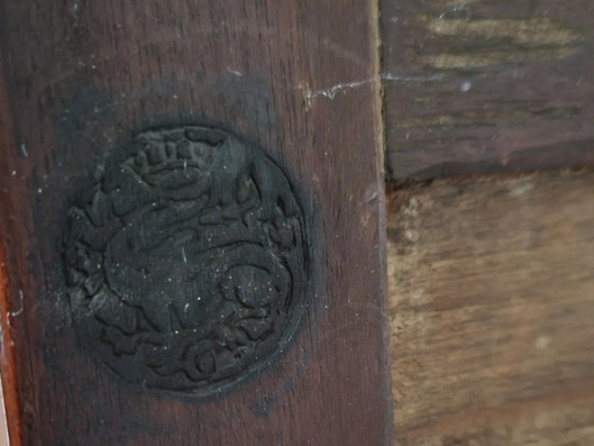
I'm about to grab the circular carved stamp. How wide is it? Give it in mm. ~30 mm
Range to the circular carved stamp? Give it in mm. ~122 mm
